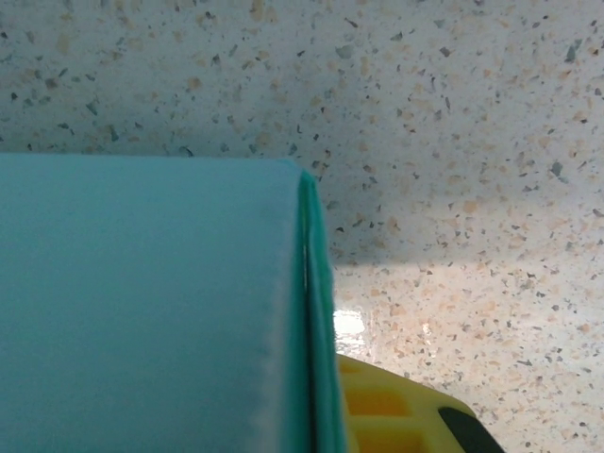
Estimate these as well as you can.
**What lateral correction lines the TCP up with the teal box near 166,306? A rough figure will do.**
3 centimetres to the left

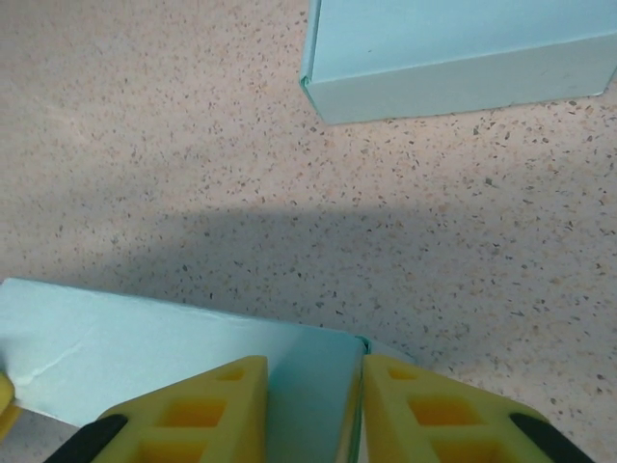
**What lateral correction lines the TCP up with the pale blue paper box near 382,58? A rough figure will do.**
4 centimetres to the right

